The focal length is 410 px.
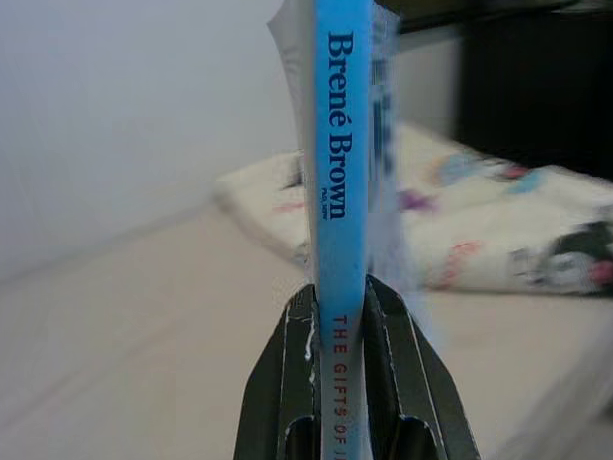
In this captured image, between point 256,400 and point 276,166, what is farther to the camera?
point 276,166

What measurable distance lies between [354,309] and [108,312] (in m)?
0.807

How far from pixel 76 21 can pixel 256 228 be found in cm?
54.2

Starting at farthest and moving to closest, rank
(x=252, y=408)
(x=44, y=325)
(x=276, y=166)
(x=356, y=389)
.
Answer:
(x=276, y=166)
(x=44, y=325)
(x=356, y=389)
(x=252, y=408)

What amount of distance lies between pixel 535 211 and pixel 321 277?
0.809 m

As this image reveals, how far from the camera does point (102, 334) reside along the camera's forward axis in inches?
29.56

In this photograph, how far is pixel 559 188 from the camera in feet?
2.594

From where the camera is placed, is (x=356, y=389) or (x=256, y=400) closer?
(x=256, y=400)

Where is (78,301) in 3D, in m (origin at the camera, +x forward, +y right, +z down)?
(0.810, -0.453, 0.142)

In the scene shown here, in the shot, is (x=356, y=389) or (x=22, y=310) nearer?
(x=356, y=389)

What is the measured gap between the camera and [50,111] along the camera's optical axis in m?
0.812

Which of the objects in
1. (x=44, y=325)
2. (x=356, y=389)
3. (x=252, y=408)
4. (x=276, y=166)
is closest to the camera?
(x=252, y=408)

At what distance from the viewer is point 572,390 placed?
58.7cm

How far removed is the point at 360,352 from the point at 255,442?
0.043 meters

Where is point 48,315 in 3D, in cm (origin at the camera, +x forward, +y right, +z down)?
(78.8, -49.9, 16.5)

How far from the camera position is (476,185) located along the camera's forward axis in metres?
0.944

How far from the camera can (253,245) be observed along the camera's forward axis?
35.93 inches

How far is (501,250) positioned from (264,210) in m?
0.508

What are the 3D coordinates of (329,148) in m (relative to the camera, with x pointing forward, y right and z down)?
(0.080, 0.005, -0.016)

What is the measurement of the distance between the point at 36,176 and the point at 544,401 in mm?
980

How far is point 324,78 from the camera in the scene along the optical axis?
76 millimetres

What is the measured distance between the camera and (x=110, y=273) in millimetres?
868

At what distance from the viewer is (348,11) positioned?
73 millimetres
